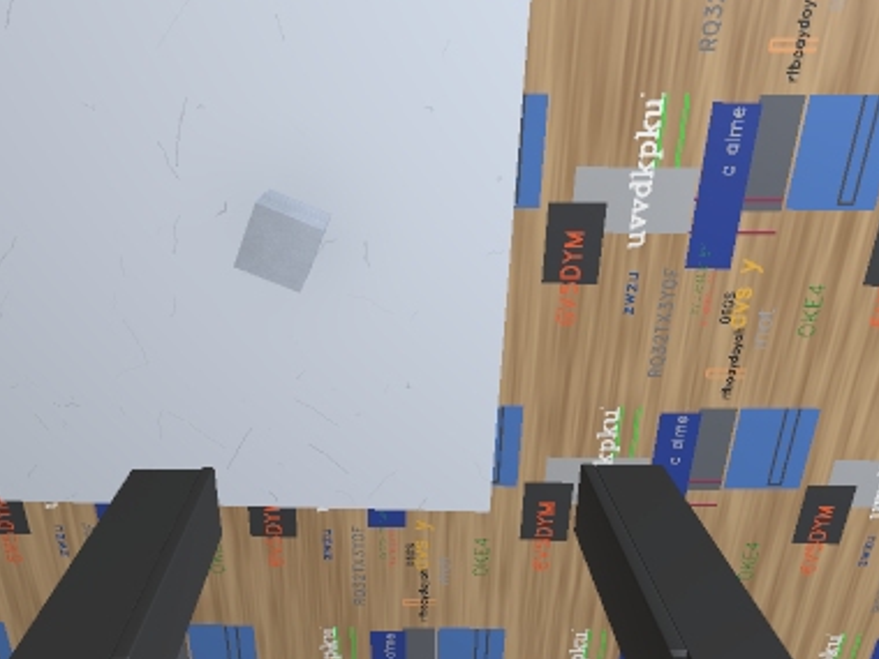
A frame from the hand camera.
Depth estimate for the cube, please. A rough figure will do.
29 cm

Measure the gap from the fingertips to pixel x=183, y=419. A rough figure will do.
26 cm

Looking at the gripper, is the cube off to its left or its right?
left

